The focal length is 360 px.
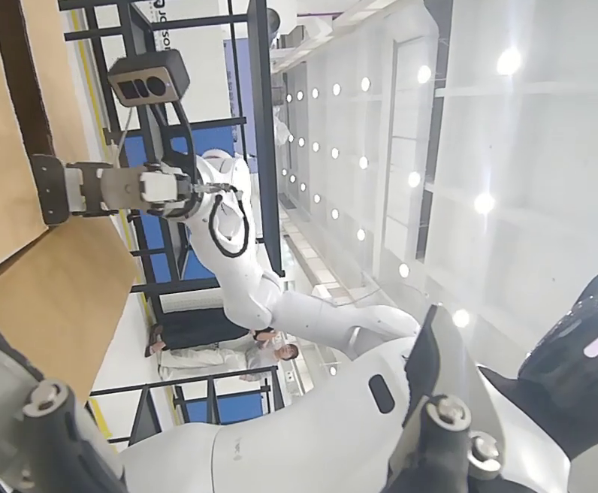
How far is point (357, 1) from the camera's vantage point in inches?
228.01

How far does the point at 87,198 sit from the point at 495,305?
5.875 metres

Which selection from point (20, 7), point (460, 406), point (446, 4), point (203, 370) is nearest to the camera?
point (460, 406)

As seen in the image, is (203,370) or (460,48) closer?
(203,370)

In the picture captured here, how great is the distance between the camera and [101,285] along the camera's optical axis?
1.157 ft

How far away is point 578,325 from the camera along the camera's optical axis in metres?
0.519

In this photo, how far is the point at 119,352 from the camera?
2482 mm

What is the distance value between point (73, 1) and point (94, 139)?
2.192 m

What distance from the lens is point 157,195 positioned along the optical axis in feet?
1.042

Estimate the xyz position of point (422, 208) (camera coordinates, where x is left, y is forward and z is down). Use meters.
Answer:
(-1.961, 6.126, -0.589)

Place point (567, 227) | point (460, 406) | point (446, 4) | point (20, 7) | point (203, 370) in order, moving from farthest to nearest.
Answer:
1. point (446, 4)
2. point (567, 227)
3. point (203, 370)
4. point (20, 7)
5. point (460, 406)

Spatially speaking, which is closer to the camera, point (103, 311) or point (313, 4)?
point (103, 311)

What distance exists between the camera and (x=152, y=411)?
5.584ft

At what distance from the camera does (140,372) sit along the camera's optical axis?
2801mm

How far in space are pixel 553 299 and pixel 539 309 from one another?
22.5 centimetres

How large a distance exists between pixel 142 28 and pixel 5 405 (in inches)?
49.23

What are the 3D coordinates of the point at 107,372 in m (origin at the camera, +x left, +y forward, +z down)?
(1.281, 2.194, 0.836)

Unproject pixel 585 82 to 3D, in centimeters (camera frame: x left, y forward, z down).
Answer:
(-296.0, 410.5, -169.3)

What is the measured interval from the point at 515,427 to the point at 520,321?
211.04 inches

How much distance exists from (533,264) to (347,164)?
3593 millimetres

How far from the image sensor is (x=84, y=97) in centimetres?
264.6

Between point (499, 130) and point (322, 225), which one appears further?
point (322, 225)

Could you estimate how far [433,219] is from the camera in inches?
235.10
